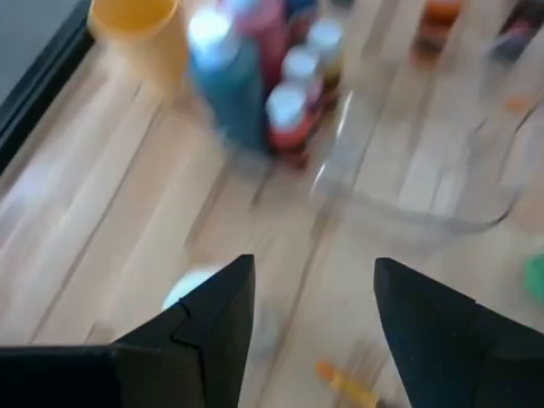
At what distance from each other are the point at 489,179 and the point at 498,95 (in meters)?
0.099

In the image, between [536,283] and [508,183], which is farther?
[508,183]

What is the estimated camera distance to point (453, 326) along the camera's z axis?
0.065 meters

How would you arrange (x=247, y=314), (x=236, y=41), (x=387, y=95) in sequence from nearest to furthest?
(x=247, y=314), (x=236, y=41), (x=387, y=95)

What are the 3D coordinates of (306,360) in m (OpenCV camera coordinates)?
(0.029, 0.131, 0.304)

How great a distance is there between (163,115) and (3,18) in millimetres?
2025

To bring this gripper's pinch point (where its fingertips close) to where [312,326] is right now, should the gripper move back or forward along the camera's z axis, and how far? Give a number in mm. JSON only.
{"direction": "forward", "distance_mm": 204}

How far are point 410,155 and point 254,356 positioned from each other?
23.9 cm

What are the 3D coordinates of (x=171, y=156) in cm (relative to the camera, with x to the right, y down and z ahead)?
(-10.5, -4.9, 39.0)

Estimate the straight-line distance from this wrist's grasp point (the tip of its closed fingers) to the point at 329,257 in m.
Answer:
0.229

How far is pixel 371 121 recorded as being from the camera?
37.9cm

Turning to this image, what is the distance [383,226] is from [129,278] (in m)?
0.242

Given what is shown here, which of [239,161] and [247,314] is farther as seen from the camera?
[239,161]

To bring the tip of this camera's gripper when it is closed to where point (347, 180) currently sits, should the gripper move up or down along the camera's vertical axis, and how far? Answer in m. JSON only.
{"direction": "up", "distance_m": 0.043}

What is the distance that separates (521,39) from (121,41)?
1.235 ft

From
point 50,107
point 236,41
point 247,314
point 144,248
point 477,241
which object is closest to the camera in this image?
point 247,314

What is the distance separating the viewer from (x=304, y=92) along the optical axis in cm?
28.6

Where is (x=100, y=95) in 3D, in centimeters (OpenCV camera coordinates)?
(-19.9, -12.6, 43.1)

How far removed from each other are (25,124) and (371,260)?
39.9cm

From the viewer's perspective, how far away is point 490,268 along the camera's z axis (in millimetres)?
313

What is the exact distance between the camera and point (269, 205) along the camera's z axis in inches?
14.08

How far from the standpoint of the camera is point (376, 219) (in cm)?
34.1

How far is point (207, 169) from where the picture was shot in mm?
379

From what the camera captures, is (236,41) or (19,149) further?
(19,149)

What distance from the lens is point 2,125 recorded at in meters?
0.405

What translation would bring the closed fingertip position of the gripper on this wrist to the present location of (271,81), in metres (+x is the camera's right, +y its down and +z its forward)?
(-0.013, -0.116, 0.179)

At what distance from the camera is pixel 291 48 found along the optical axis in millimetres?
301
